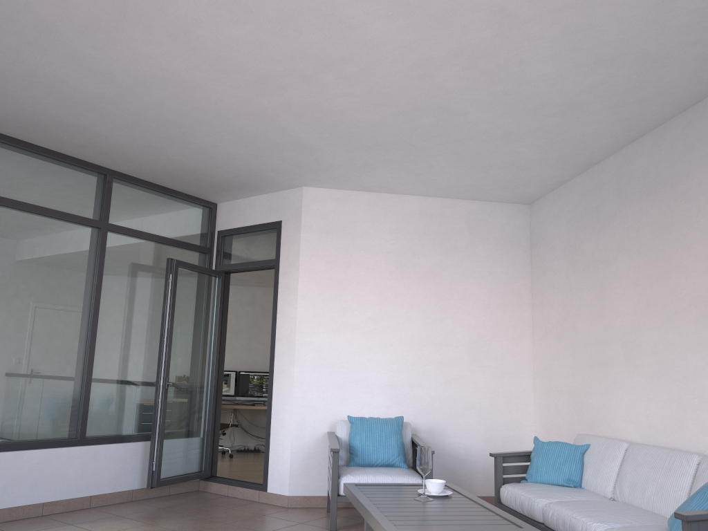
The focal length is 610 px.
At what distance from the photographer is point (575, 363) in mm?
5137

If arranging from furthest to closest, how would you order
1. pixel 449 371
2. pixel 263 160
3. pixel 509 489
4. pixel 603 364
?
pixel 449 371 > pixel 263 160 > pixel 603 364 > pixel 509 489

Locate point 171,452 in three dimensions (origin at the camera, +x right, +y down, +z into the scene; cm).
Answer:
(-164, 168, 552)

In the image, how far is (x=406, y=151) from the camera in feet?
15.9

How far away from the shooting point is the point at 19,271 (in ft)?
15.7

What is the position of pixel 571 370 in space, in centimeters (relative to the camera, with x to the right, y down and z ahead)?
(184, 89, 520)

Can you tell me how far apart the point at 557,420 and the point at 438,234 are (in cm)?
202

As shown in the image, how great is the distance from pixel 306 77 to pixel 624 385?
3107 mm

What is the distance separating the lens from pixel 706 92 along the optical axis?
3741 millimetres

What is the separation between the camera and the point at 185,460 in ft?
18.6

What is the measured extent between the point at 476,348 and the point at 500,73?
297 centimetres

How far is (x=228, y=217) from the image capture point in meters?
6.38

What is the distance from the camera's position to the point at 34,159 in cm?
497

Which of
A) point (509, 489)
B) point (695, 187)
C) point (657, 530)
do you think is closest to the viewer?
point (657, 530)

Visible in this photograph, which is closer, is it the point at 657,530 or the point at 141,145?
the point at 657,530

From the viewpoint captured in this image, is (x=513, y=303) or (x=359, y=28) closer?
(x=359, y=28)

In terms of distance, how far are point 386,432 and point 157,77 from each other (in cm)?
323

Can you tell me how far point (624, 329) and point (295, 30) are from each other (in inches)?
123

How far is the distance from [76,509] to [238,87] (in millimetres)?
3619

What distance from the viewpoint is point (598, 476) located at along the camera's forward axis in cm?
418

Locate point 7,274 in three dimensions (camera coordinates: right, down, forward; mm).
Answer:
(-2673, 67, 4726)

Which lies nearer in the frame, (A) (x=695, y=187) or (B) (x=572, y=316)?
(A) (x=695, y=187)

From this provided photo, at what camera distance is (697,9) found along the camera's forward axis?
2.92 metres
